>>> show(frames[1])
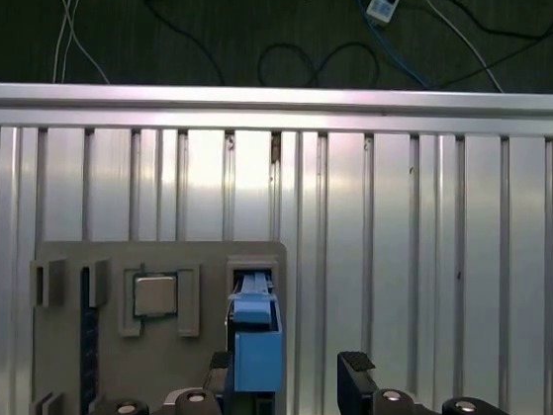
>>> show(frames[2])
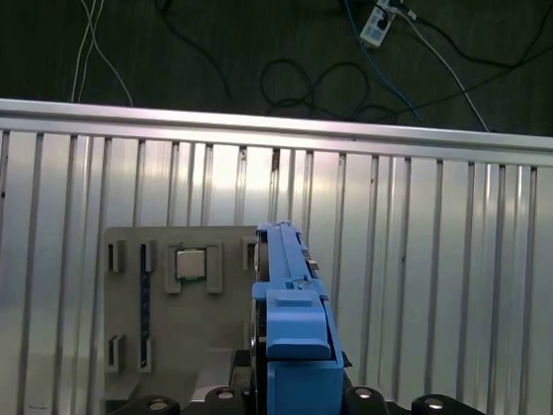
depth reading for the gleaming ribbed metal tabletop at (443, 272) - 18.9in
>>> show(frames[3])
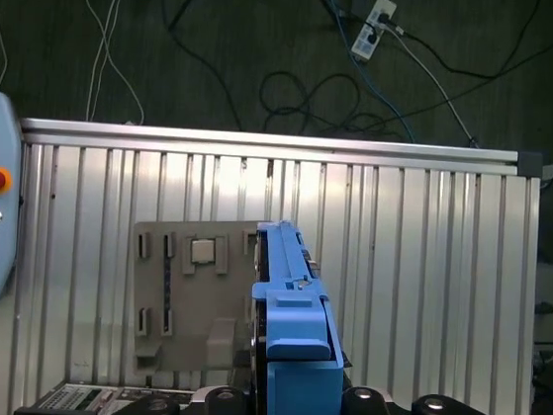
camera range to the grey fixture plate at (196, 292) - 22.2in
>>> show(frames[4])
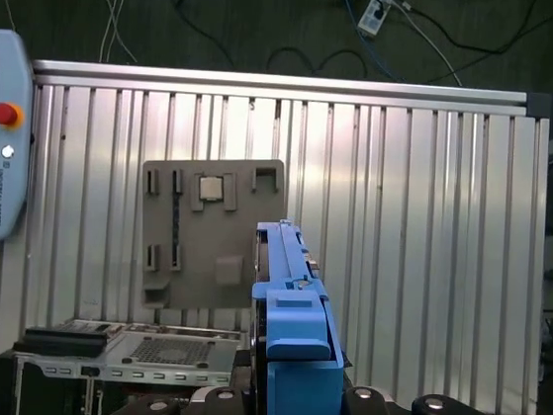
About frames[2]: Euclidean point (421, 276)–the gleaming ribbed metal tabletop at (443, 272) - 1.0in
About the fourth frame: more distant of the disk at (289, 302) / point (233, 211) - point (233, 211)
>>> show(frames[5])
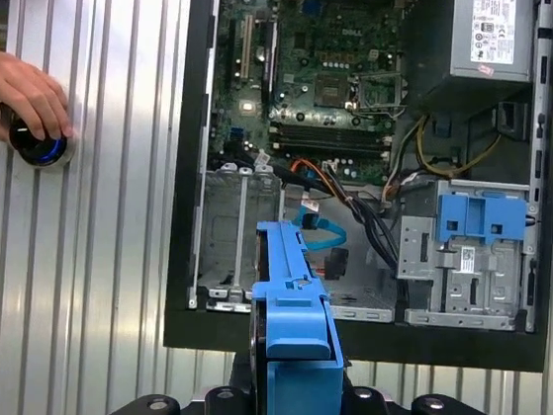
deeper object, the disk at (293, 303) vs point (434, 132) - point (434, 132)
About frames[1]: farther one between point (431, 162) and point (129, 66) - point (129, 66)
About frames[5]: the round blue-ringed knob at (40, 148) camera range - 19.2in
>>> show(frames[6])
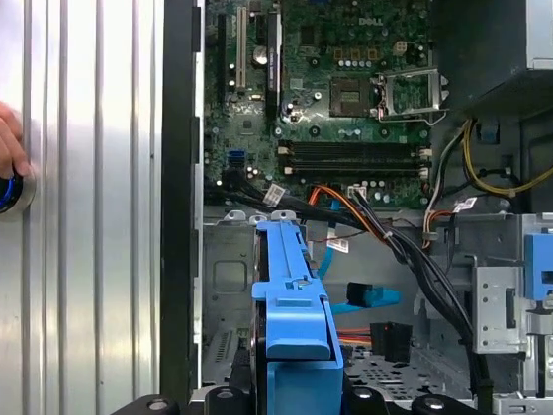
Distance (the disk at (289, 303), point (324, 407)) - 1.1in
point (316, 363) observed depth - 3.9in
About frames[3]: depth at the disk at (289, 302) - 4.5in
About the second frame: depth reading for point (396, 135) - 19.0in
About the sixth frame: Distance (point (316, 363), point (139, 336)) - 14.7in
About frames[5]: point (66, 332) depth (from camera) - 20.5in
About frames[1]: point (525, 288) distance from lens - 13.6in
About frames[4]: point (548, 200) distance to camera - 58.7in
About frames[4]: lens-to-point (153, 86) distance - 23.0in
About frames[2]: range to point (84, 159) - 17.9in
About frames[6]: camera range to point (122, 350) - 16.5in
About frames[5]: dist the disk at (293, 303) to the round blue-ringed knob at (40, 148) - 19.4in
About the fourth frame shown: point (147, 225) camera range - 22.3in
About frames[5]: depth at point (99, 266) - 20.7in
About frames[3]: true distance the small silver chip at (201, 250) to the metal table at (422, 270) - 13.1in
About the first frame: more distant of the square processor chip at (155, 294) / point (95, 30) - point (95, 30)
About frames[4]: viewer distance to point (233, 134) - 23.2in
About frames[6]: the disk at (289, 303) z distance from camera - 4.3in
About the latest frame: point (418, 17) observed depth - 17.0in
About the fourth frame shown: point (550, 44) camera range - 60.2in
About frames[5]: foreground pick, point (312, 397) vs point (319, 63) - point (312, 397)
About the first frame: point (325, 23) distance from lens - 47.6in
